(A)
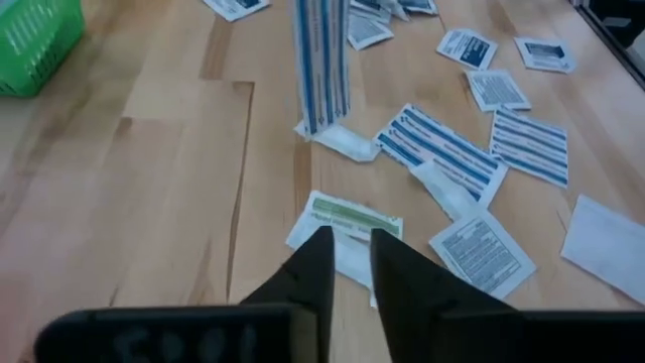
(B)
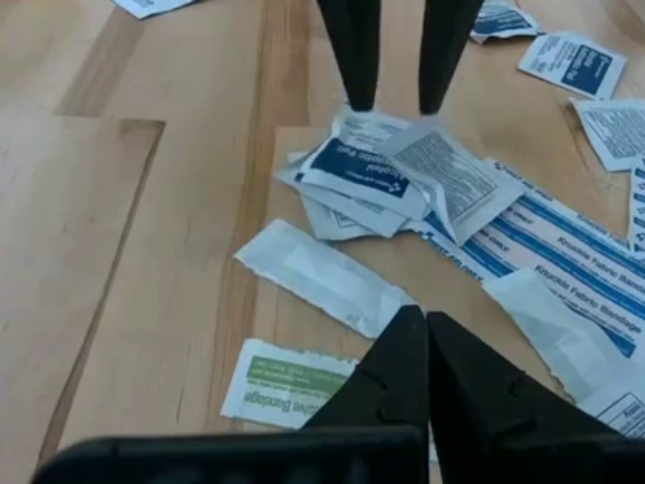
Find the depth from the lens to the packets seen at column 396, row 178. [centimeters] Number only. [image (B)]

18.9

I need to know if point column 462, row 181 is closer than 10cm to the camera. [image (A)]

No

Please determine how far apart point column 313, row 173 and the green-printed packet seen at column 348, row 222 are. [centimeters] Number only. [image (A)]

4.1

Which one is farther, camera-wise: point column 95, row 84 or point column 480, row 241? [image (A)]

point column 95, row 84

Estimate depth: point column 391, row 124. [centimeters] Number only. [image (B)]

21.0

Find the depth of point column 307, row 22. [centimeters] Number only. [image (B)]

26.8

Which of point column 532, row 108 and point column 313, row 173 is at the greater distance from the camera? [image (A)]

point column 532, row 108

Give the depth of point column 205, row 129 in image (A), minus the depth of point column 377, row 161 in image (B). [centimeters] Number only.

3.1

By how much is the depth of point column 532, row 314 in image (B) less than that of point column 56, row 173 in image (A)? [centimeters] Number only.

4.2

